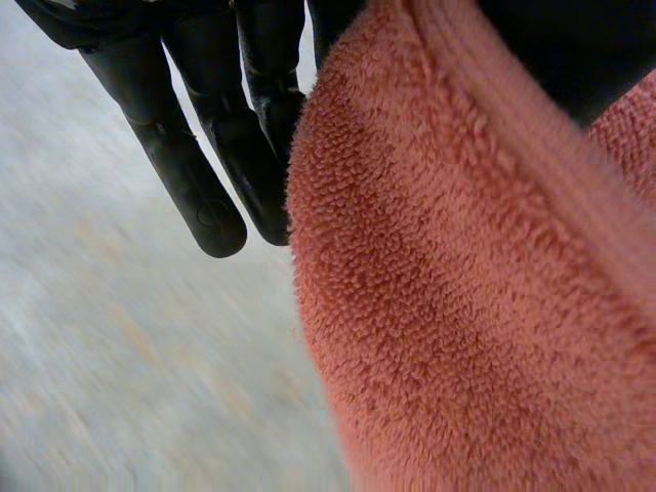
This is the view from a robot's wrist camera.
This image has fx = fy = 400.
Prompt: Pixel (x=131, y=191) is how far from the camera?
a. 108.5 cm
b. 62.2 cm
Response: b.

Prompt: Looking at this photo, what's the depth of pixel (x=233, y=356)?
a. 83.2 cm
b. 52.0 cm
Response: b.

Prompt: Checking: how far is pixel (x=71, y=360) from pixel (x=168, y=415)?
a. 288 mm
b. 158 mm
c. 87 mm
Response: b.

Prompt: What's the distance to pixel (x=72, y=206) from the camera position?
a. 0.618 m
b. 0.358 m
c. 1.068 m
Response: a.

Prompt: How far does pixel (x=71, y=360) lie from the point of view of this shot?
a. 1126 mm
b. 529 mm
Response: b.

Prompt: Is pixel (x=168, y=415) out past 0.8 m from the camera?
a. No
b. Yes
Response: a.

